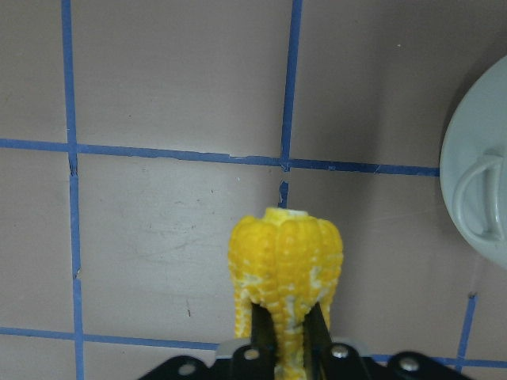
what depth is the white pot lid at 29.4 cm
